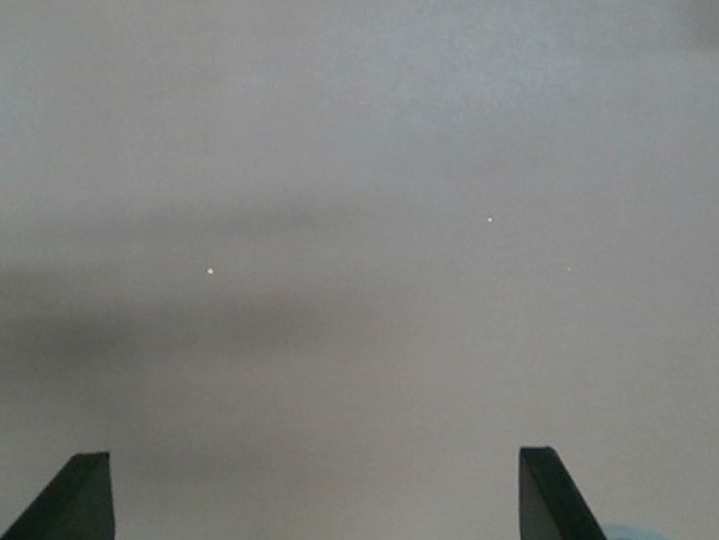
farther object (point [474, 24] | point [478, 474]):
point [478, 474]
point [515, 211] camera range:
59.4 centimeters
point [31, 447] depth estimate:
65.5 centimeters
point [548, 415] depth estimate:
63.5 centimeters
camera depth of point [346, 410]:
63.8 centimeters
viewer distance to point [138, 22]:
56.6 centimeters
